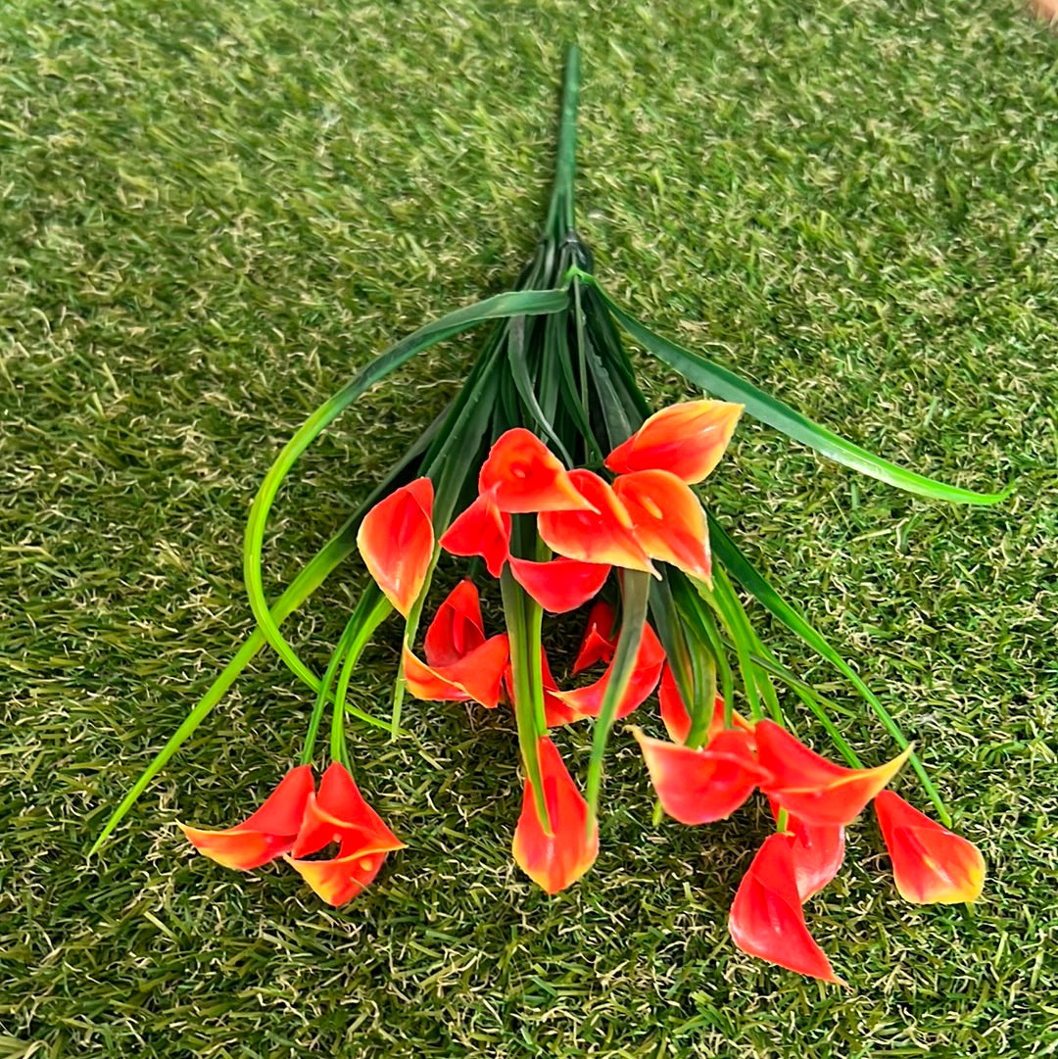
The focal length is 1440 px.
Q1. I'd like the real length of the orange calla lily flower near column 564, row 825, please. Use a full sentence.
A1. A ruler laid along the orange calla lily flower near column 564, row 825 would read about 4.6 cm.

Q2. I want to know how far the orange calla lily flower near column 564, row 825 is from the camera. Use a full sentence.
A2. From where the picture was taken, the orange calla lily flower near column 564, row 825 is about 42.3 cm away.

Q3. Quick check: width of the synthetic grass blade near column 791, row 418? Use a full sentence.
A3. Measured across, the synthetic grass blade near column 791, row 418 comes to 0.7 cm.

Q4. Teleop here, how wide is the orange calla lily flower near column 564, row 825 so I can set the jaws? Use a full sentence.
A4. A gripper closing on the orange calla lily flower near column 564, row 825 needs an opening of about 2.4 cm.

